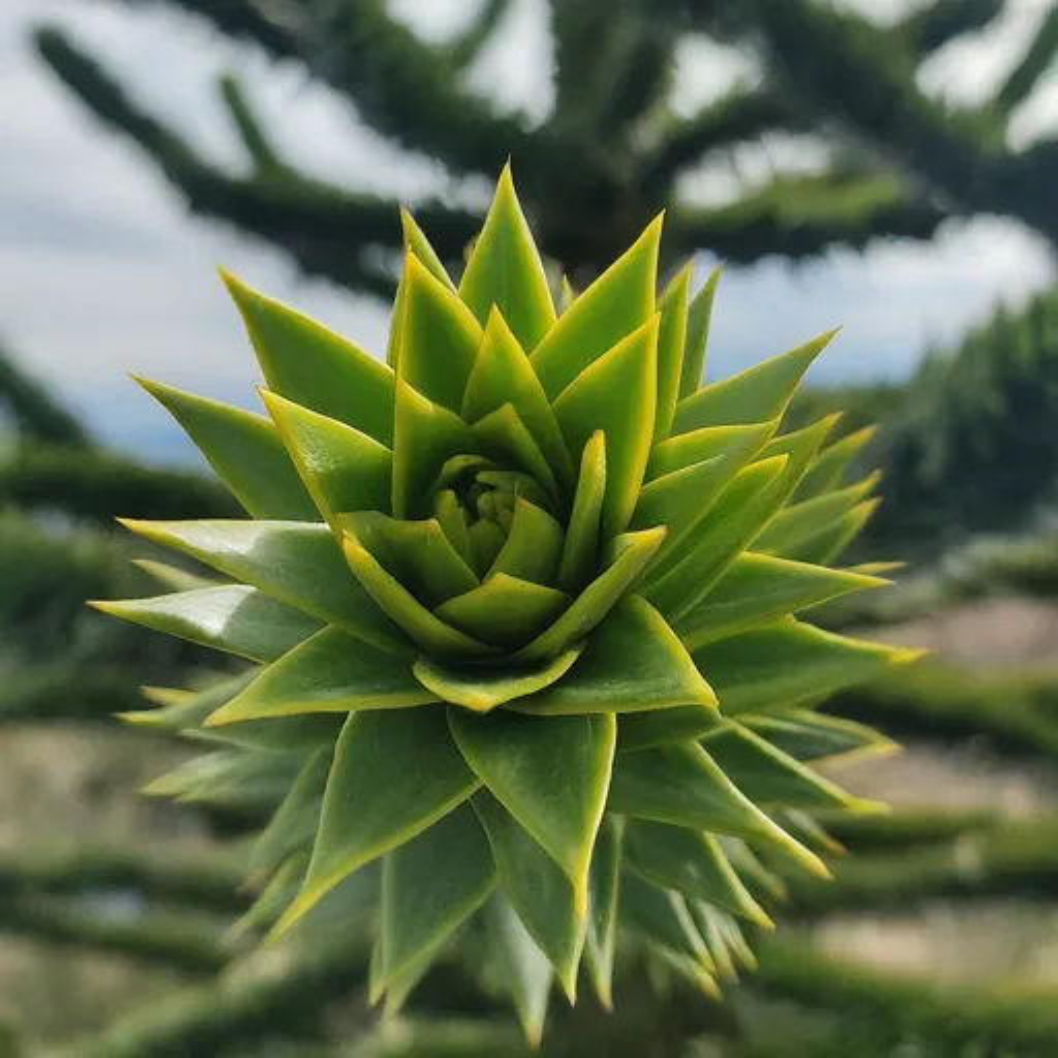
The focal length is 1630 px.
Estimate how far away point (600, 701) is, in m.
0.184
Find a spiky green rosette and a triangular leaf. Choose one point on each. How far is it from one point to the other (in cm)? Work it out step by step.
Spiky green rosette: pixel (521, 620), depth ≈ 19.3 cm
Triangular leaf: pixel (284, 569), depth ≈ 18.8 cm
Offset across the image ≈ 2.8 cm
Depth offset = 19.3 - 18.8 = 0.5 cm
Straight-line distance = √(offset across the image² + depth offset²) = √(2.8² + 0.5²) = 2.8 cm
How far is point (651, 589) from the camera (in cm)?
19.4
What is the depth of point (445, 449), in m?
0.198
